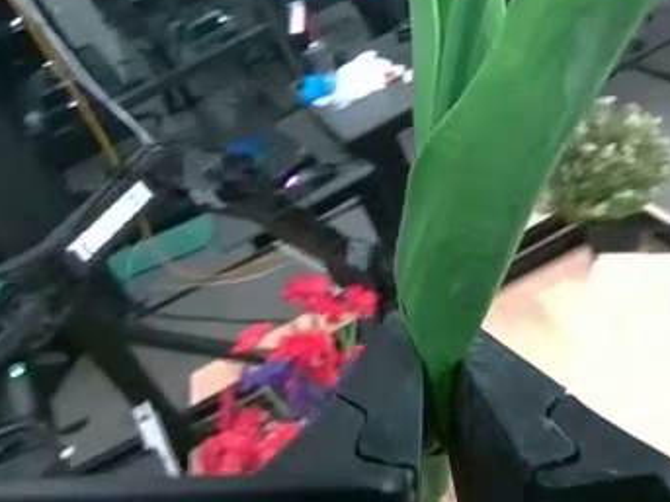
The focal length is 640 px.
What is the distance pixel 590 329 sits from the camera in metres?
0.565

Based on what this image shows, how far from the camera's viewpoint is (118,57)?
334.1 cm

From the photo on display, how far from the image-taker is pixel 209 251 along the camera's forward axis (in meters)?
3.362

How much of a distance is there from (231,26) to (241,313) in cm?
159.4

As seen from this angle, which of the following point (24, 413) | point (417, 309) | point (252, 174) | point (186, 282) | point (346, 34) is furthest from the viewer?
point (186, 282)

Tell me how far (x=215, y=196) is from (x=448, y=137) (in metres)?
0.579

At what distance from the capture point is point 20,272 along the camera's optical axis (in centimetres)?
50.1

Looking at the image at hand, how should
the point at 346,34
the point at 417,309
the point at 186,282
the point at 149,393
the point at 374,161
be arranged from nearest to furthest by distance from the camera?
the point at 417,309 < the point at 149,393 < the point at 374,161 < the point at 346,34 < the point at 186,282

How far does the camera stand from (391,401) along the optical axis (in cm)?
7.2

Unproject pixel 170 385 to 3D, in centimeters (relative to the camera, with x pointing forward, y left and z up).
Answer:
(93.1, 23.3, -19.2)

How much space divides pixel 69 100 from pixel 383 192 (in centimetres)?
246.6

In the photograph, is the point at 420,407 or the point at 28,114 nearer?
the point at 420,407

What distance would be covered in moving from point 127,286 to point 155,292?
30.5 cm

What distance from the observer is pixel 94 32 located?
330.2 cm

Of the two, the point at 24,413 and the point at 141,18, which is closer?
the point at 24,413

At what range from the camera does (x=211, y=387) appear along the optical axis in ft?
3.307

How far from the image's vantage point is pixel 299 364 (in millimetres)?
469

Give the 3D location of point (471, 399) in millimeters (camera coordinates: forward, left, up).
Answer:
(77, -17, -18)

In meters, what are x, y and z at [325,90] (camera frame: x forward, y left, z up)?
(1.481, 0.020, 0.378)

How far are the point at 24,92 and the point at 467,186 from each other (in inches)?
141.12

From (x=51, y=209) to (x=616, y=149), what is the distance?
106.84 inches

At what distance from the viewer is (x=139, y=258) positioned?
11.646 ft

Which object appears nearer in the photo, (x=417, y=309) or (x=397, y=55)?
(x=417, y=309)
